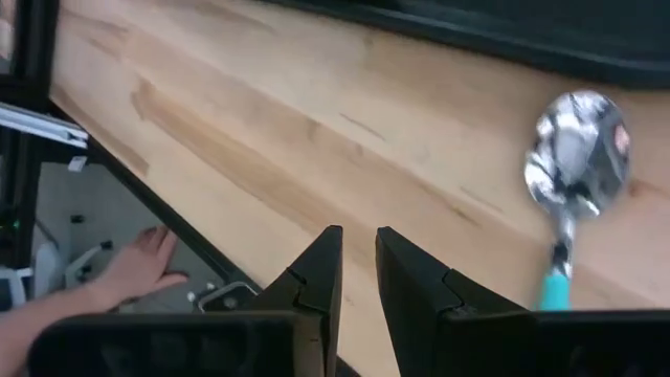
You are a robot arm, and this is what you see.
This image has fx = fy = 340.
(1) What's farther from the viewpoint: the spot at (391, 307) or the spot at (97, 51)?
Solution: the spot at (97, 51)
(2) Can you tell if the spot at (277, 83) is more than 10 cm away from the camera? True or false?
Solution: true
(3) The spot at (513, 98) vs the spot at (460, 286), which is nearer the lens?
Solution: the spot at (460, 286)
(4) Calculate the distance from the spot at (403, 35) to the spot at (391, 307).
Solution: ~16.5 cm
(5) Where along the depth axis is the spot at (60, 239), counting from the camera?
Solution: ~220.5 cm
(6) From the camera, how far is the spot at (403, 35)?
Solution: ~20.0 cm
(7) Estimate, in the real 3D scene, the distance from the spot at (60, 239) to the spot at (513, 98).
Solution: ~278.6 cm
